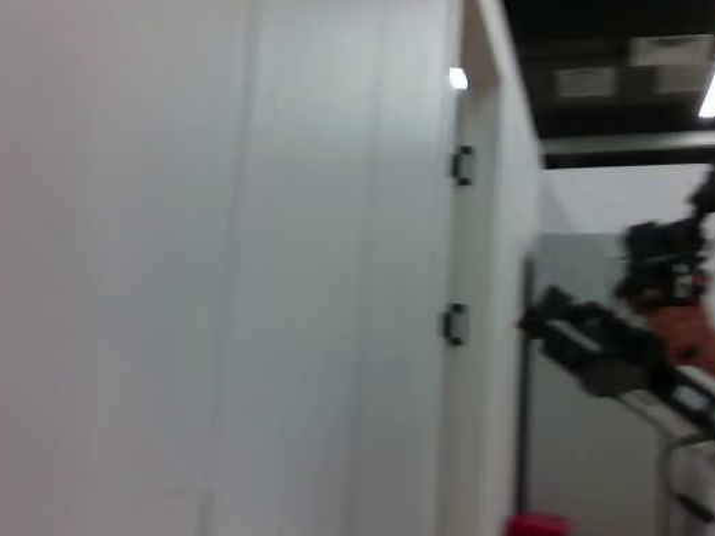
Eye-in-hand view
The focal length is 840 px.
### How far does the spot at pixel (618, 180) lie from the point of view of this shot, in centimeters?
169.6 cm.

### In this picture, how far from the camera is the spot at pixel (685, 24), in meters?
2.057 m.

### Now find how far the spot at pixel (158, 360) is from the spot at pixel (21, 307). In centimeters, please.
9.4 cm.

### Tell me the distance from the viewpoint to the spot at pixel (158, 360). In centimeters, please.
38.3 cm.

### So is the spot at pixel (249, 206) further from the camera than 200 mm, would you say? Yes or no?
Yes.

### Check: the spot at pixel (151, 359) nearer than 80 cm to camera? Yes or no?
Yes.

